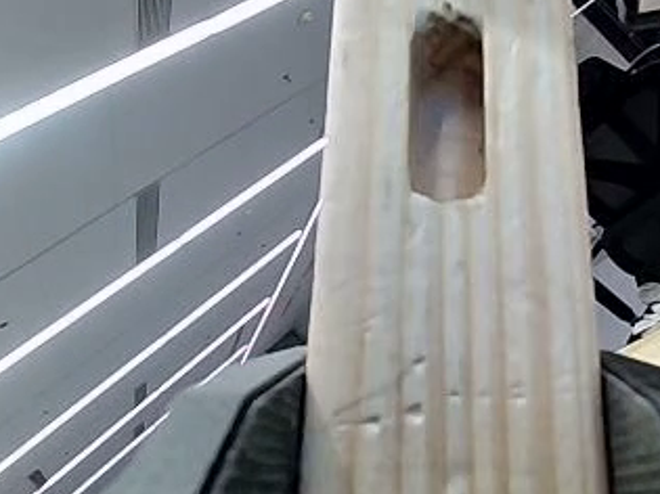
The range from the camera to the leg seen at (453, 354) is 8 centimetres.
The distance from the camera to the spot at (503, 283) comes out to 8 centimetres.
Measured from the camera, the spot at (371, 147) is 10 centimetres away.
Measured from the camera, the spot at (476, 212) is 9 centimetres away.
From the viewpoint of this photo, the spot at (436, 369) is 8 centimetres away.
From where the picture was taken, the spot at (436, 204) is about 9 centimetres away.
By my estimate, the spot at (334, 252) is 9 centimetres from the camera.
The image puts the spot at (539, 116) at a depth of 9 centimetres.
